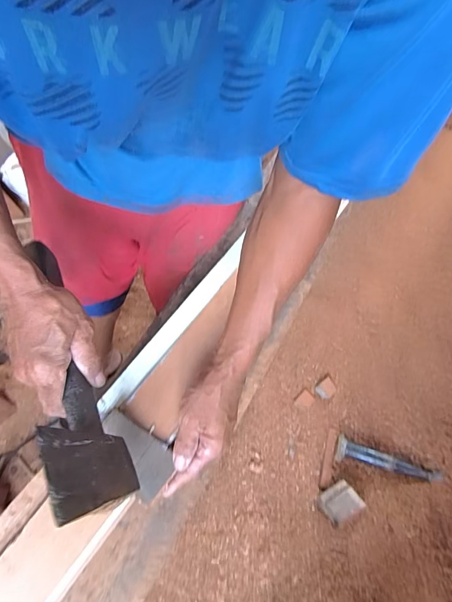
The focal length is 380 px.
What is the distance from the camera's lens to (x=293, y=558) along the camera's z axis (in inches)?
24.35

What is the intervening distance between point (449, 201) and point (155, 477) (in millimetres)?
931

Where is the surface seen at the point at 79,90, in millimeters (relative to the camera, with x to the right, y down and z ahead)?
(-99, -141, 253)

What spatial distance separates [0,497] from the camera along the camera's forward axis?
0.860 metres

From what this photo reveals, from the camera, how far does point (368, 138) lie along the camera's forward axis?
31.5 centimetres

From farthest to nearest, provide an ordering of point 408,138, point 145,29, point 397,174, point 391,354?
point 391,354, point 397,174, point 408,138, point 145,29

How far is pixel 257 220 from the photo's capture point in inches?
16.50

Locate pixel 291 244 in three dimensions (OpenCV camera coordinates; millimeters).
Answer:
(66, -57, 396)

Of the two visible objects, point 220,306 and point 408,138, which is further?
point 220,306

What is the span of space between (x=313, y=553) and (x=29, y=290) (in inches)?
24.36

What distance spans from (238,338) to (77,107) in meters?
0.259

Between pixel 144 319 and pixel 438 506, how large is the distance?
89.0 centimetres

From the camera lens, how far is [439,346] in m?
0.759

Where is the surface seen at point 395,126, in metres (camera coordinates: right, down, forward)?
(0.128, -0.132, 0.303)

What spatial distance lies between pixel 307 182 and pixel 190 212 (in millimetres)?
228

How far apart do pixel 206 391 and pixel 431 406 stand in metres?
0.516

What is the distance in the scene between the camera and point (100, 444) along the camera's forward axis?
33.0 centimetres

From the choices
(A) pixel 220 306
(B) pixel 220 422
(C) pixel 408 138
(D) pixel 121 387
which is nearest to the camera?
(C) pixel 408 138

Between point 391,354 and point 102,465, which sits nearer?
point 102,465

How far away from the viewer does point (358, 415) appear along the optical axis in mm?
733

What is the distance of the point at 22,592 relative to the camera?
346mm

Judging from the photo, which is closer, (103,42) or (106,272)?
(103,42)

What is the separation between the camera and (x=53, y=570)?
360 millimetres
